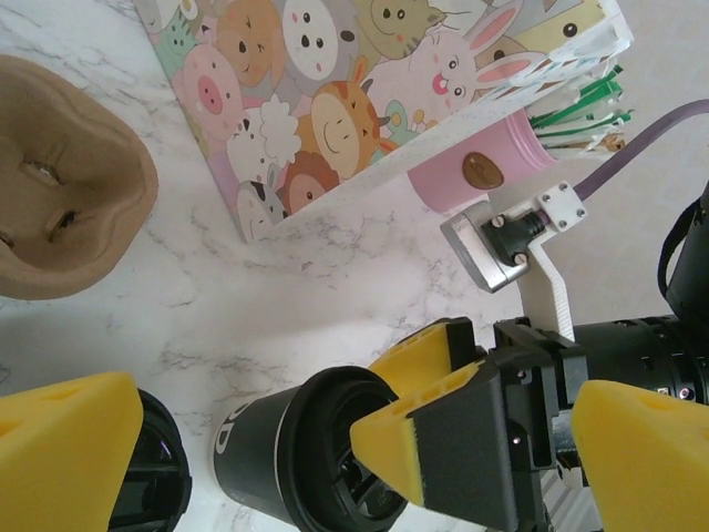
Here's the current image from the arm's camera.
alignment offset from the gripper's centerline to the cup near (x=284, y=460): Left 3.3 centimetres, then down 10.0 centimetres.
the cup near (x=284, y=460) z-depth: 19.4 centimetres.
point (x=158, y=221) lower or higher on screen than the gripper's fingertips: Higher.
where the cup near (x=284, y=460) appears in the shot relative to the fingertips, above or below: Below.
